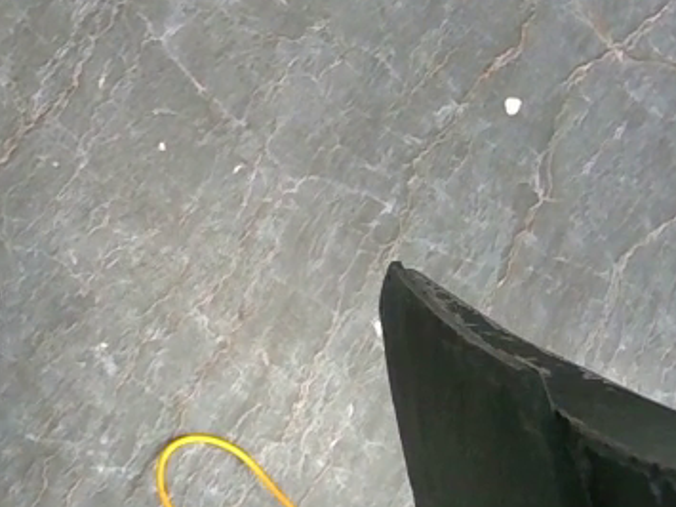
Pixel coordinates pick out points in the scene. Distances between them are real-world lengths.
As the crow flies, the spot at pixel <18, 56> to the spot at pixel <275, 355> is 124 millimeters.
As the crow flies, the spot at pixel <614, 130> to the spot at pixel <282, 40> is 144 millimeters.
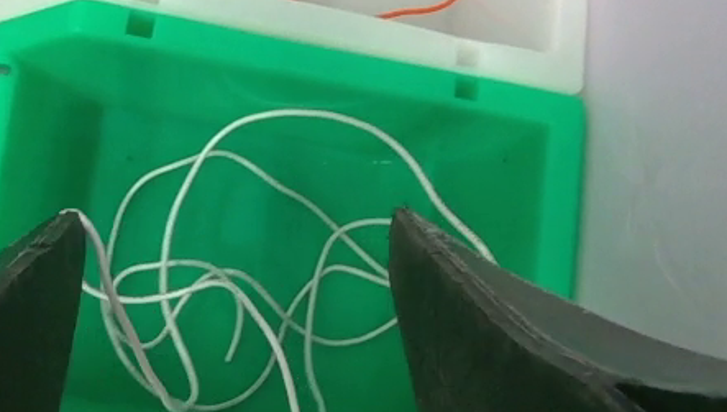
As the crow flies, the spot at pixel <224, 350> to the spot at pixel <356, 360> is 47 millimeters.
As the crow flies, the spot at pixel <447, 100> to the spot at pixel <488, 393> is 115 millimeters.
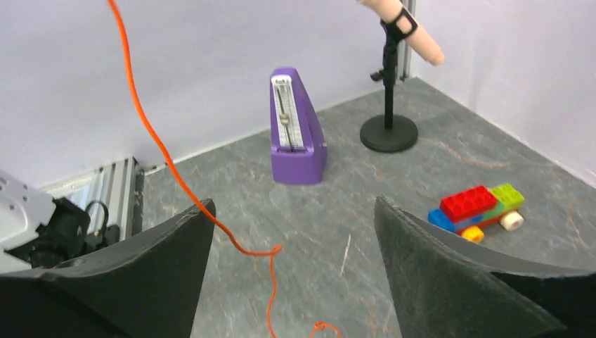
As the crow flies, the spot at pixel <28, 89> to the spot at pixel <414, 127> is 750 millimeters.
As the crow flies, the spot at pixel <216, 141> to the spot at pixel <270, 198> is 291 millimeters.
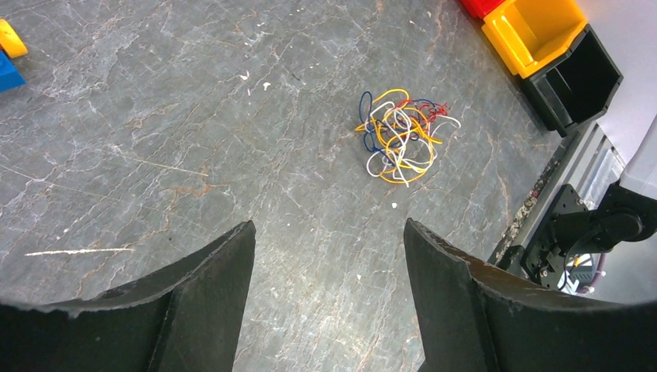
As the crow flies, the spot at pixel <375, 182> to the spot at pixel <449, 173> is 125 millimeters.
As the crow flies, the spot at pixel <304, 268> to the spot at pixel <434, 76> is 340 millimeters.
